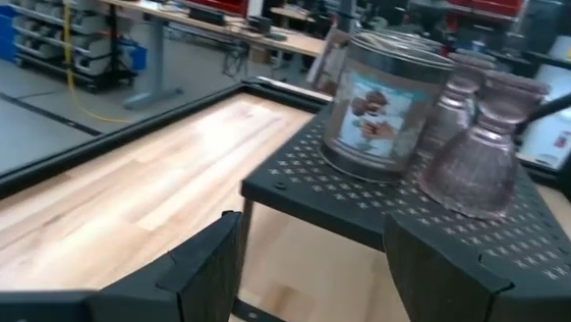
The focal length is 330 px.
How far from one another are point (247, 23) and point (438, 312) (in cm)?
233.8

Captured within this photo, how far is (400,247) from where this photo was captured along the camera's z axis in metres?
0.093

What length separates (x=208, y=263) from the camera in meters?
0.070

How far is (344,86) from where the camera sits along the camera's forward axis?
9.36 inches

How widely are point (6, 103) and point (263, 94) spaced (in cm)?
249.1

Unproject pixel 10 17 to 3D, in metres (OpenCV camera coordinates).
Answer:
(-2.411, -1.254, 2.904)

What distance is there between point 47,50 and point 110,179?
10.566 ft

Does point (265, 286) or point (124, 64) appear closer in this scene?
point (265, 286)

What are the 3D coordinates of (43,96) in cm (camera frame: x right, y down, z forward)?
(-190.8, -50.9, 258.5)

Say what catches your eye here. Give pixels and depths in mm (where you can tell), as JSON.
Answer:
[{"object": "pink glass holder", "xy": [481, 153]}, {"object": "silver holder", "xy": [380, 107], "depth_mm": 222}]

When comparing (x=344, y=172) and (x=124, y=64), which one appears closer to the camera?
(x=344, y=172)

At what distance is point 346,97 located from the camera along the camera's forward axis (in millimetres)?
236

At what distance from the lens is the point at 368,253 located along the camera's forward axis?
1.247ft

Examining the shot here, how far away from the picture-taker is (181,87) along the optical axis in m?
3.364

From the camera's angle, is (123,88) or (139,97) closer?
(139,97)

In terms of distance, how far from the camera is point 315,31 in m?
3.075

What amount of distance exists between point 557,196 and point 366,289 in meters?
0.545

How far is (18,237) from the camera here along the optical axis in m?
0.306
